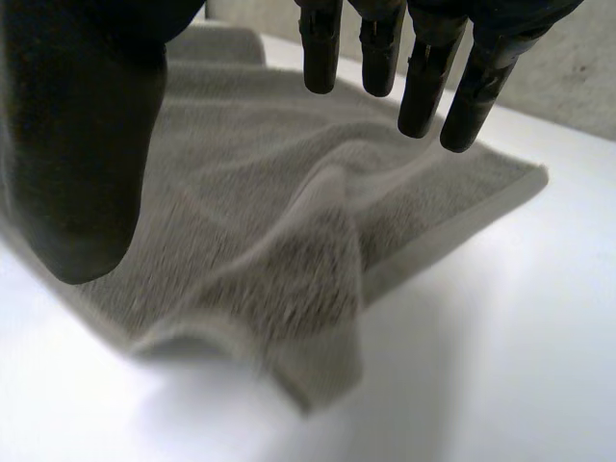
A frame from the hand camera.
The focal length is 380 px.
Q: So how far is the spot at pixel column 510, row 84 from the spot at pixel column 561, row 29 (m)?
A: 0.088 meters
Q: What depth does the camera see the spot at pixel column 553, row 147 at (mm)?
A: 464 millimeters
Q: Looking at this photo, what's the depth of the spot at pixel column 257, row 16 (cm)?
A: 81.7 centimeters
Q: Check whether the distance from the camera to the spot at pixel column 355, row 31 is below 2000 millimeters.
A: Yes
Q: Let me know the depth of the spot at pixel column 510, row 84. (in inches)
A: 22.5 inches
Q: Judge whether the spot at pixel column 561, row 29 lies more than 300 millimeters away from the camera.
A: Yes
